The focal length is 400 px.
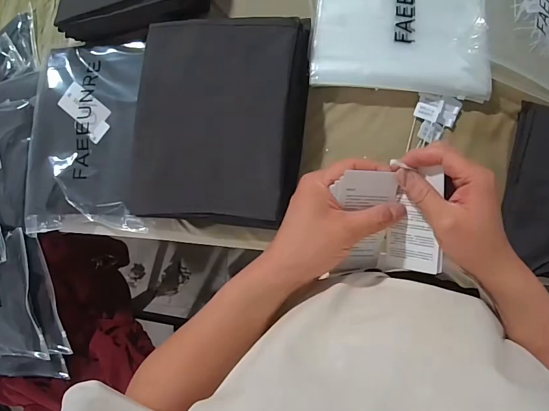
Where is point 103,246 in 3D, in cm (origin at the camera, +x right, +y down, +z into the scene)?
(-43.5, 8.6, 95.3)

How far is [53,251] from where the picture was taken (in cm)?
77.6

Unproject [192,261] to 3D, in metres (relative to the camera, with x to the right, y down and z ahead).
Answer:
(-0.321, 0.211, 1.547)

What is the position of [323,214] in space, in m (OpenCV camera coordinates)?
(0.042, 0.008, 0.343)

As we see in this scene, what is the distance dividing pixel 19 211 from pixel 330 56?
2.122ft

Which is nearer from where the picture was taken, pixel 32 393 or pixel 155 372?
pixel 155 372

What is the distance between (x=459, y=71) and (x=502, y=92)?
3.86 inches

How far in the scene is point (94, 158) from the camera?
69.0 cm

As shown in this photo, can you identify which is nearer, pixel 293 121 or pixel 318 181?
pixel 318 181

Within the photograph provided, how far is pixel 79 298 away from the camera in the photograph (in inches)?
32.39

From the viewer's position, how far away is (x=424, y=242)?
354mm

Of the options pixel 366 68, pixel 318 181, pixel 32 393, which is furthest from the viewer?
pixel 32 393

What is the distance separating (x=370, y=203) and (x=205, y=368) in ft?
0.709

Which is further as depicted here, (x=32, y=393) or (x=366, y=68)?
(x=32, y=393)

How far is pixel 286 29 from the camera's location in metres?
0.589

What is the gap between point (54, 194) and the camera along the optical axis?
0.689 metres

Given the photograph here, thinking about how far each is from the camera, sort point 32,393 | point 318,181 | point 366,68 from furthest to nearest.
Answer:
point 32,393
point 366,68
point 318,181

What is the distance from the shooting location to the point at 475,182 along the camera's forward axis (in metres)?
0.306

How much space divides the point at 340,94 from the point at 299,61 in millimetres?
92

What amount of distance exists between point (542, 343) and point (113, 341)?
0.818 metres

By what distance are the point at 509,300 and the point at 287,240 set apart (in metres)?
0.208

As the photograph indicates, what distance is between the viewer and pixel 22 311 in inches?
27.84

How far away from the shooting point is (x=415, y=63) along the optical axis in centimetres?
60.4
